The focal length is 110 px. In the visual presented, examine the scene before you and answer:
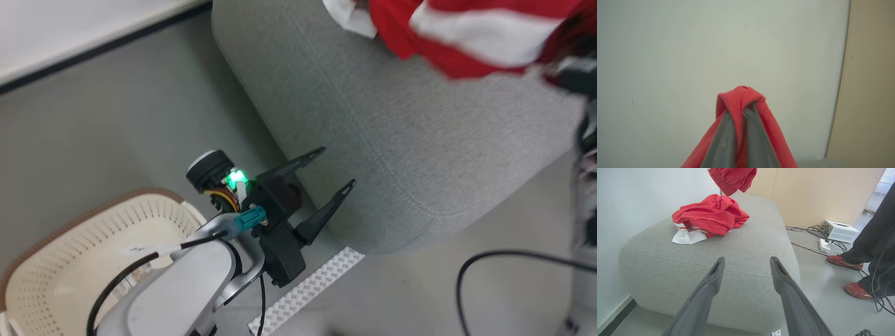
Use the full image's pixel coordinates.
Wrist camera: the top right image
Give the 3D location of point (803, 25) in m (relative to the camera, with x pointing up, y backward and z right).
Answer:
(0.369, -0.619, 0.316)

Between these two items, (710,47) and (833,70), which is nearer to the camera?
(710,47)

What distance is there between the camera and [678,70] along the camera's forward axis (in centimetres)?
44.6

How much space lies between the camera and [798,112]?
2.245ft

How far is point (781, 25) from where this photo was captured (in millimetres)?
579

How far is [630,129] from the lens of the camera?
401 mm

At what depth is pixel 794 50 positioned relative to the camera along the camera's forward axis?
24.46 inches

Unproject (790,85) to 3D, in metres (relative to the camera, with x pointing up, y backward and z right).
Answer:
(0.039, -0.634, 0.247)

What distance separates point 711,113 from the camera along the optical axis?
521mm

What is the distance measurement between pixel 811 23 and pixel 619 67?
35.52 inches

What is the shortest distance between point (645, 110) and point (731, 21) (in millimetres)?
498

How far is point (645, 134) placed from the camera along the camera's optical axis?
16.66 inches

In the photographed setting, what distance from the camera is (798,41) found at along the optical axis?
622mm

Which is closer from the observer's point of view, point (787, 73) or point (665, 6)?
point (665, 6)

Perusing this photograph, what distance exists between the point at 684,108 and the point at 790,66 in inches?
21.96

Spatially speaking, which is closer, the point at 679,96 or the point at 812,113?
the point at 679,96

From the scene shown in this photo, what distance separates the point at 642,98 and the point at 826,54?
3.017 feet
